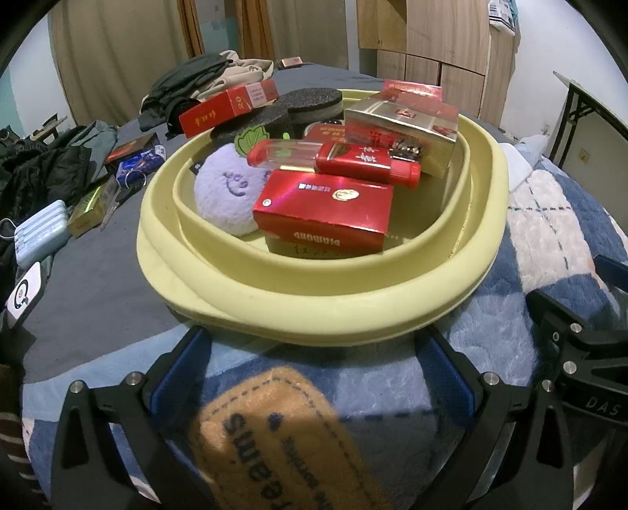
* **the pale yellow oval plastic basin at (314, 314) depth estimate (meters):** 0.075
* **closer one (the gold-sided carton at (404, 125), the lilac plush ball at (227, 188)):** gold-sided carton
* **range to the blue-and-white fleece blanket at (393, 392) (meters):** 0.087
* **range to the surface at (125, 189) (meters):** 0.212
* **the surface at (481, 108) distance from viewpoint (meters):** 1.035
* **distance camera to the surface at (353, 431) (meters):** 0.079
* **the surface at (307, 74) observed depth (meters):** 0.404
